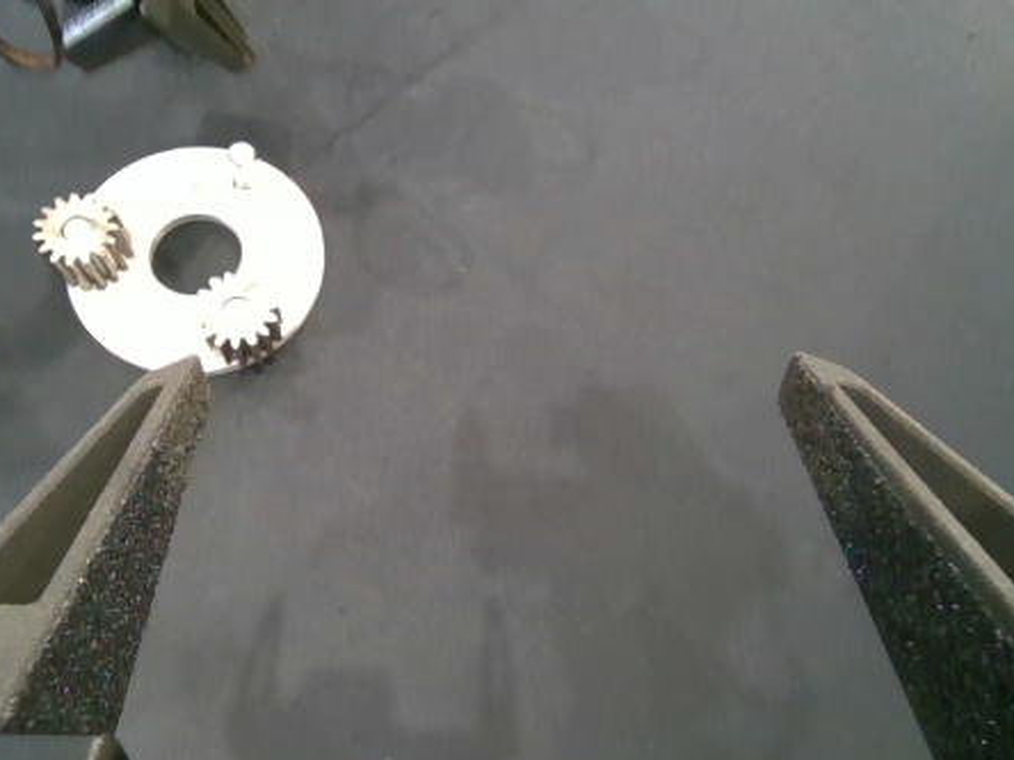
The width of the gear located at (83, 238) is 4.8 cm.
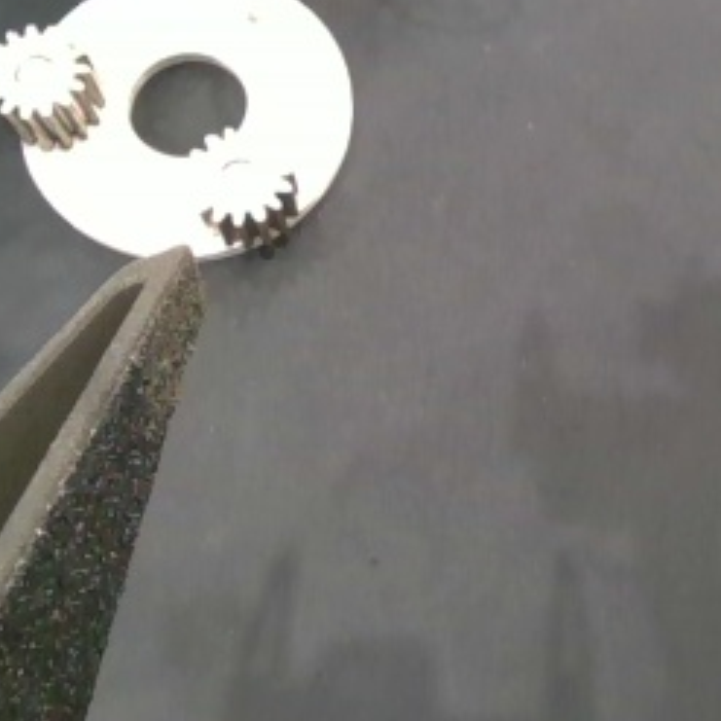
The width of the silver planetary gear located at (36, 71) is 4.7 cm.
